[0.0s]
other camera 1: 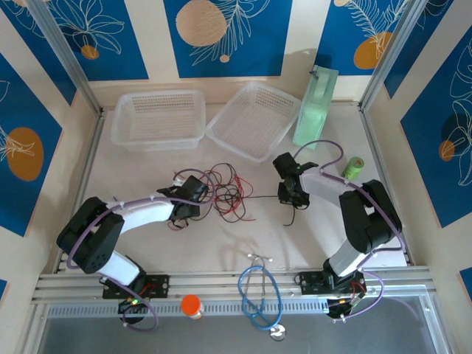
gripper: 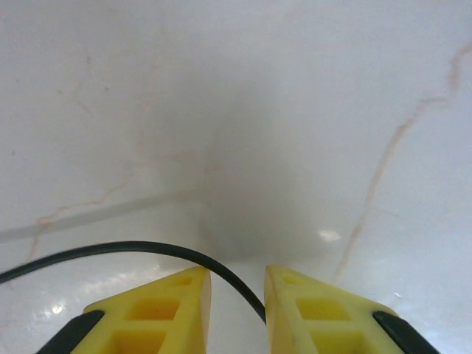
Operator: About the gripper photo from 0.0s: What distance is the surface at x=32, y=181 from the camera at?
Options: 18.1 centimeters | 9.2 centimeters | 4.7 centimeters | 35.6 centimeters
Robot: 9.2 centimeters
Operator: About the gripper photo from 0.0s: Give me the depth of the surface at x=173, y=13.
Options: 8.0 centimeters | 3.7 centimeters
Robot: 8.0 centimeters
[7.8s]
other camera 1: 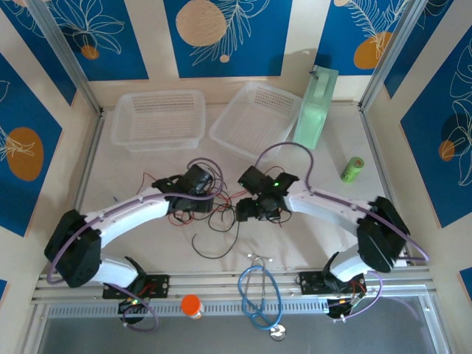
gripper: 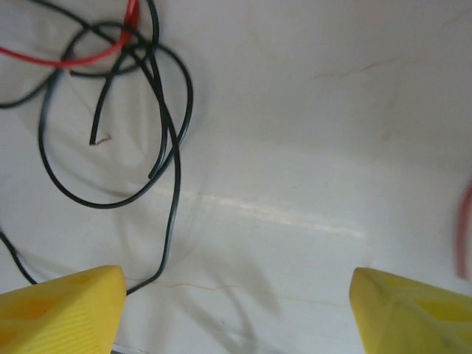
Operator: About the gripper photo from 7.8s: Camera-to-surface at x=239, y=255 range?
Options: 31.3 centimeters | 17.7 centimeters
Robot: 17.7 centimeters
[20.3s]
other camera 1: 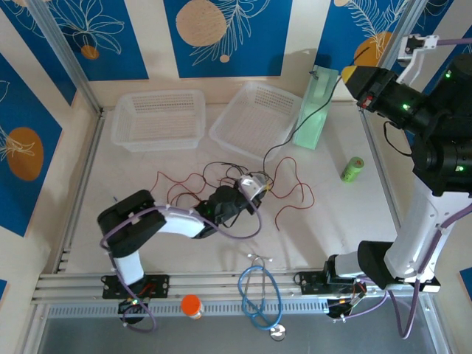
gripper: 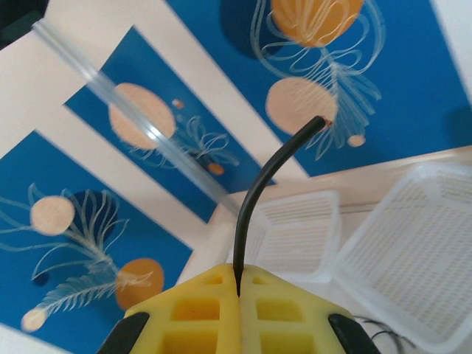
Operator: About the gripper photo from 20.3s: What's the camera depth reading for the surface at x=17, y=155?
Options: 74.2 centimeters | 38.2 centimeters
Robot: 74.2 centimeters
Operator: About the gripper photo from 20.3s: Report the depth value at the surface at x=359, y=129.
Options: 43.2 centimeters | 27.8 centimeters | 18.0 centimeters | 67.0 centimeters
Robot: 67.0 centimeters
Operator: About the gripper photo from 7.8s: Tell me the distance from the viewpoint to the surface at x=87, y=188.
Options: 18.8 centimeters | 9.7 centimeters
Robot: 18.8 centimeters
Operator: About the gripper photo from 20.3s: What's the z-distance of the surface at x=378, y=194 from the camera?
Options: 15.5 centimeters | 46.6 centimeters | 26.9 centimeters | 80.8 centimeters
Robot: 80.8 centimeters
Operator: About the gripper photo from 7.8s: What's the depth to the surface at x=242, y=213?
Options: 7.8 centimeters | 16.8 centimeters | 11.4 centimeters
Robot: 16.8 centimeters
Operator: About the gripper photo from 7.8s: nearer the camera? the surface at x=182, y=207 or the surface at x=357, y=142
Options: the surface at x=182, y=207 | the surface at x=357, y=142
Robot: the surface at x=357, y=142
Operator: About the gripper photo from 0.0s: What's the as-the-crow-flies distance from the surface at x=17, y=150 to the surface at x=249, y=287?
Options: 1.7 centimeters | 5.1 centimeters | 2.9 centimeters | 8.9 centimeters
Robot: 8.9 centimeters
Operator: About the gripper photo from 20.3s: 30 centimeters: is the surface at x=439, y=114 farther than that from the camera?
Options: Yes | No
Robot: Yes
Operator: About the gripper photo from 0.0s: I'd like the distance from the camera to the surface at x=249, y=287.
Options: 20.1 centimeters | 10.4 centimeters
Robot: 10.4 centimeters
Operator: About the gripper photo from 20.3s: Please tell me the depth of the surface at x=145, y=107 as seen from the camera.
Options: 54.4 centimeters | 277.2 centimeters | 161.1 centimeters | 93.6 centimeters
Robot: 93.6 centimeters
